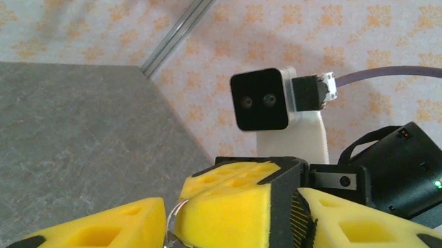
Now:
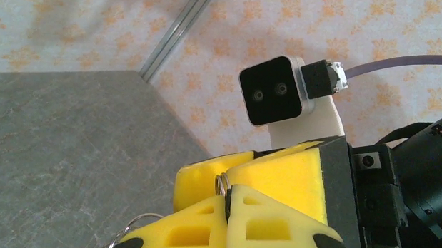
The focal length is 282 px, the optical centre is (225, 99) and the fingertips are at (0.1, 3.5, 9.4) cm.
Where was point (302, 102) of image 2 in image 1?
[289, 115]
